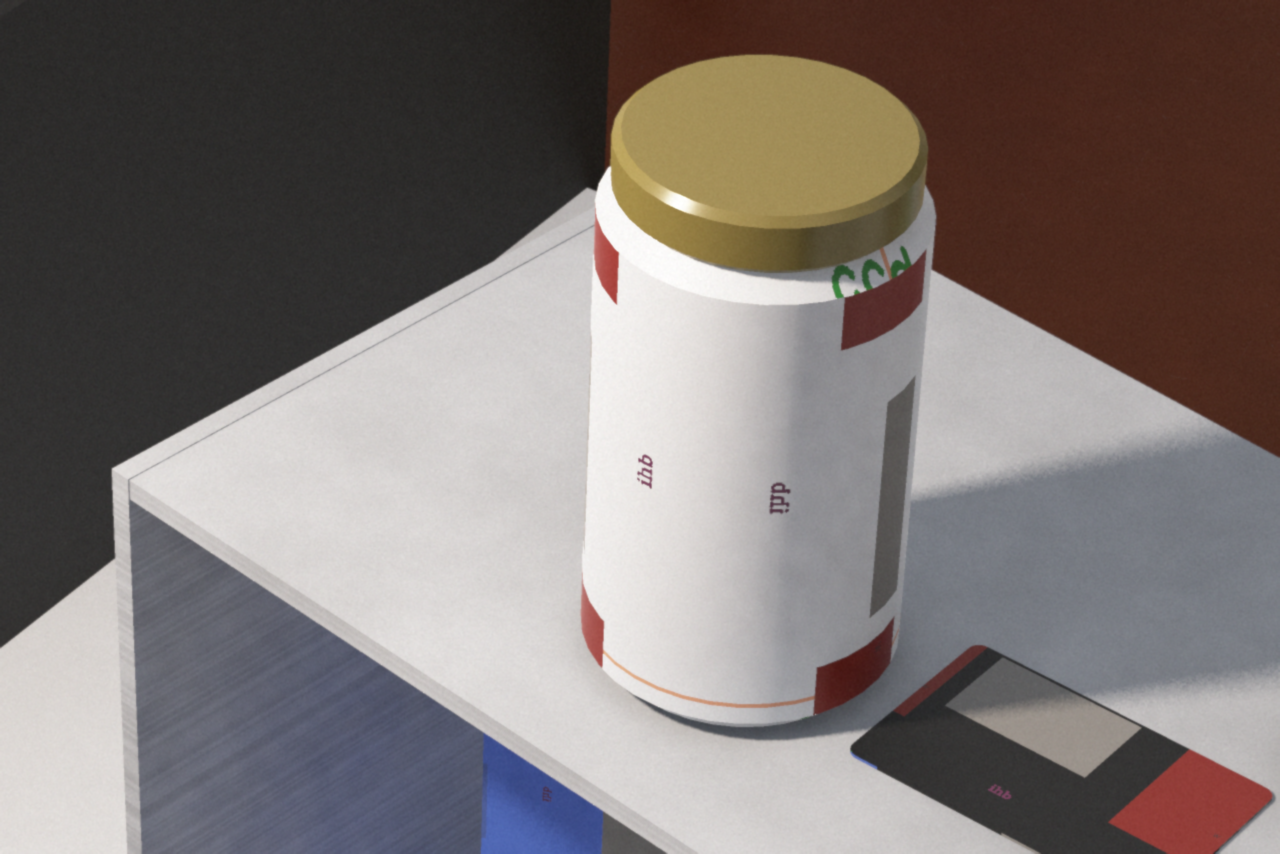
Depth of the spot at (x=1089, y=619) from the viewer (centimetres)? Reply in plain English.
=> Around 112.4 centimeters.
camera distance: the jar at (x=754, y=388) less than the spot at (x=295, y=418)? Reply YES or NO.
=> YES
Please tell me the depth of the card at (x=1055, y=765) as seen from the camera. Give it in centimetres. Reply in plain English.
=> The camera is 107.8 centimeters from the card at (x=1055, y=765).
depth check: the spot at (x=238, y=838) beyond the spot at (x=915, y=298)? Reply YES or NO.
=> YES
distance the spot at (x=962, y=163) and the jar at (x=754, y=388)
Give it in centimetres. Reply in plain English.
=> Best guess: 241.7 centimeters.
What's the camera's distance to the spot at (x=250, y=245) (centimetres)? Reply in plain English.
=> The spot at (x=250, y=245) sits about 156.1 centimeters away.
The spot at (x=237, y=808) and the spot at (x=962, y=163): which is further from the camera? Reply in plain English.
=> Farther: the spot at (x=962, y=163)
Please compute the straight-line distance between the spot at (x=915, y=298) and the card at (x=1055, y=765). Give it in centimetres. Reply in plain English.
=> About 12.3 centimeters apart.
